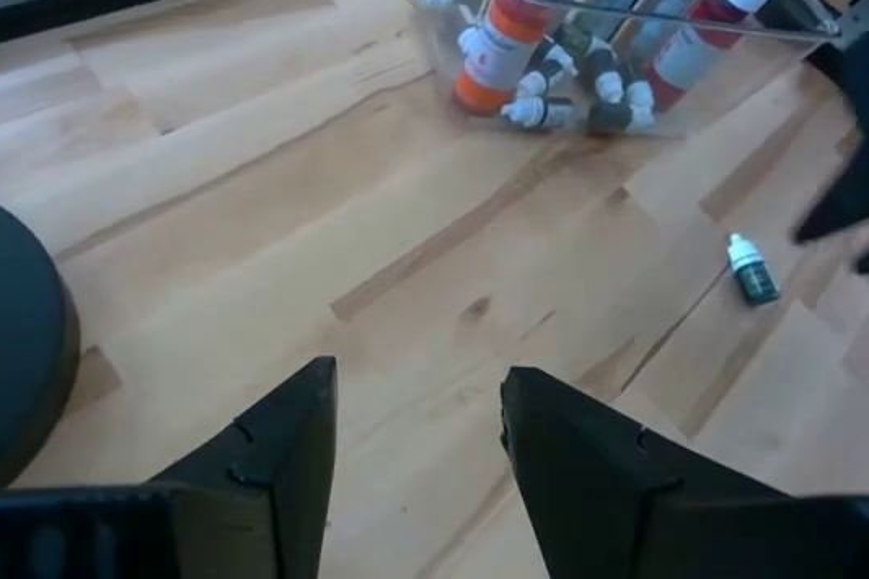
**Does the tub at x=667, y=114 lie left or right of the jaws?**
right

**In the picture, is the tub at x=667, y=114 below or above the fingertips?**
above

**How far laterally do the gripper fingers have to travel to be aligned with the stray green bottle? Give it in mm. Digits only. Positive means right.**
227

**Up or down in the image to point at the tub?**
up

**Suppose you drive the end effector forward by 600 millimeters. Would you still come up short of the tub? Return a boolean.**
false

